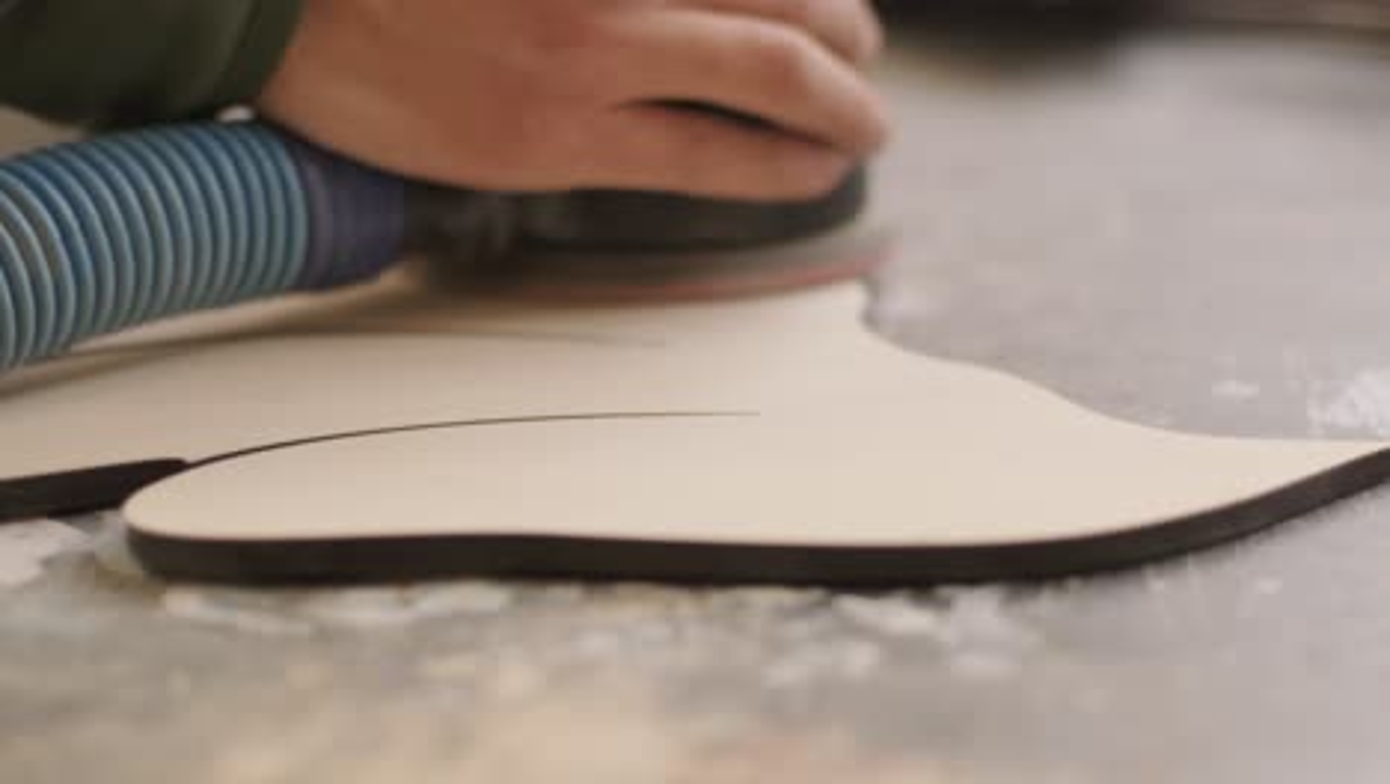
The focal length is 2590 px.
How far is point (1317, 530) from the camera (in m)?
0.653
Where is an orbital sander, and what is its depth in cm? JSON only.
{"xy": [651, 242], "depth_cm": 82.5}
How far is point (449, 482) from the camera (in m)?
0.658
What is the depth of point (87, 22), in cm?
73.7
